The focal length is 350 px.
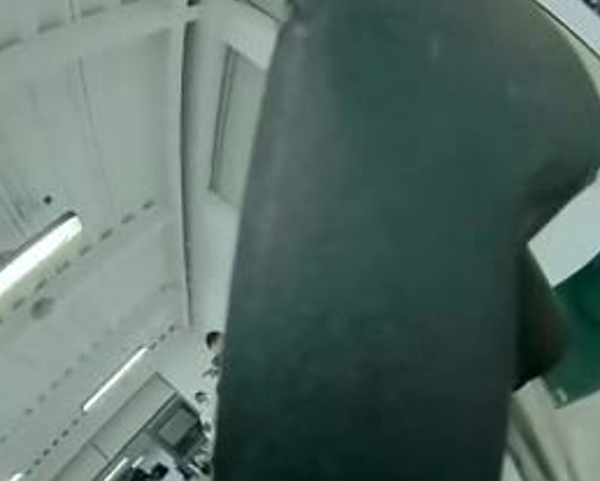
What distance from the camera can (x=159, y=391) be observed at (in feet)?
16.92

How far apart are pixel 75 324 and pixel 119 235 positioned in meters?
1.22

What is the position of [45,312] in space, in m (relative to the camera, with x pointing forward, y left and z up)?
(2.225, 1.820, -0.462)

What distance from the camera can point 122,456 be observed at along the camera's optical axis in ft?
14.93

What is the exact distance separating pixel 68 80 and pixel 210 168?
142.4 cm

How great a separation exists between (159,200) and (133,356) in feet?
8.42

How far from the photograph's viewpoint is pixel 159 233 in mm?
3700

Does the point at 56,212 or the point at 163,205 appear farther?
the point at 163,205

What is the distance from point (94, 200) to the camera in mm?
2589

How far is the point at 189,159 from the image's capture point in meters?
2.97

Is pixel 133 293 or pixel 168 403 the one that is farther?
pixel 168 403

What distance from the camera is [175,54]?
2.05 m

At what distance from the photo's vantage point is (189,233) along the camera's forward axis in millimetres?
3859

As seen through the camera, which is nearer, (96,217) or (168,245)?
(96,217)

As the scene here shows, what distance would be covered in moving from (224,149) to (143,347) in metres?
3.38

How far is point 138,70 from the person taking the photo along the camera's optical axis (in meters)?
2.12

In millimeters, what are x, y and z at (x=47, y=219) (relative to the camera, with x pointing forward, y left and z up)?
(2285, 1793, 184)

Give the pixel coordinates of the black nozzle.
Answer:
(380, 207)
